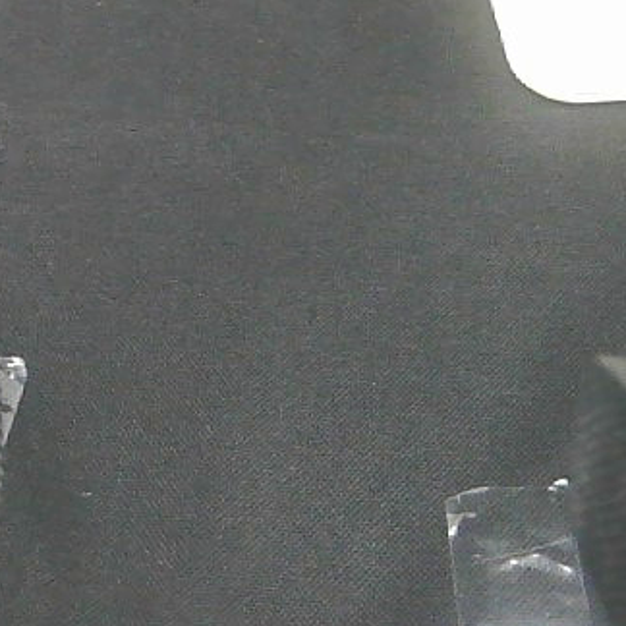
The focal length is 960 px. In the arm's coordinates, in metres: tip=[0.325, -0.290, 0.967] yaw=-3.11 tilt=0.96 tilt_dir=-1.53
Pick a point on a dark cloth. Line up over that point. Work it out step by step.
Dark cloth: pixel (246, 134)
Going straight down, the gripper lands: below the image
Offset right in the image ≈ -0.015 m
Offset up in the image ≈ 0.242 m
Image right, in the arm's axes = (cos(yaw), sin(yaw)) = (cos(-3.11), sin(-3.11)) = (-1.000, -0.032)
Image up, in the arm's axes = (-sin(yaw), cos(yaw)) = (0.032, -1.000)
Move = offset right * image right + offset up * image up = -0.015 * (-1.000, -0.032) + 0.242 * (0.032, -1.000) = (0.023, -0.242) m
Target = tip + move = (0.325, -0.290) + (0.023, -0.242) = (0.348, -0.532) m
Distance to move = sqrt(0.023^2 + (-0.242)^2) = 0.243 m
Lined up before the move (within 0.02 m)? 0.243 >= 0.02, so no
